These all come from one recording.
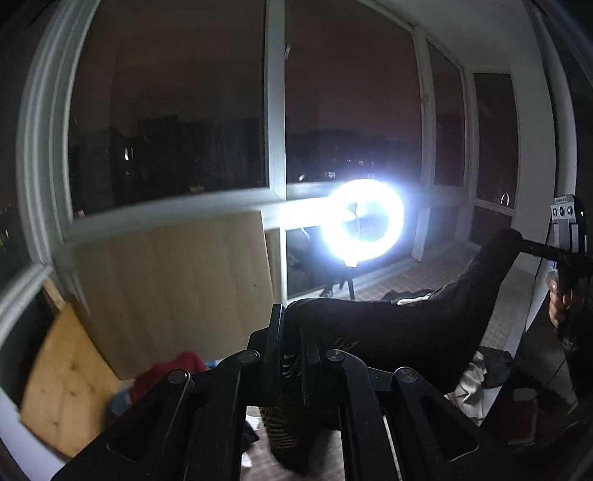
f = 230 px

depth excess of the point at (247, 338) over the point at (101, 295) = 20.5 cm
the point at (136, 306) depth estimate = 46.4 cm
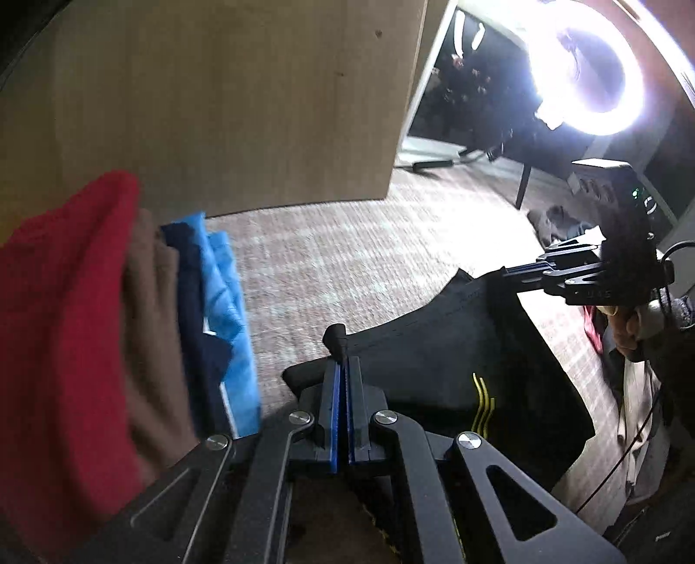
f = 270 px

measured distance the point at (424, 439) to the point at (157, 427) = 8.4 cm
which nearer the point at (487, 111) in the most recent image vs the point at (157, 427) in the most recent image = the point at (157, 427) in the most recent image
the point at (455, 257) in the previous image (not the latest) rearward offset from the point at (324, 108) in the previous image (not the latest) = 56.3 cm
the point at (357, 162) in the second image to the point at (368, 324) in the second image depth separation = 3.4 cm
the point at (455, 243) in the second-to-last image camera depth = 145.1 cm
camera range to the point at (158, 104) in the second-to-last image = 43.7 cm
